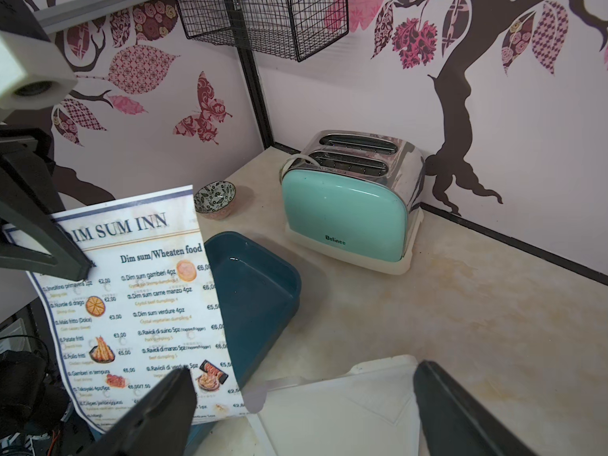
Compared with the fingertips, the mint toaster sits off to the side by eight centimetres to the right.
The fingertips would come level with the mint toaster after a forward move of thirty-seven centimetres.
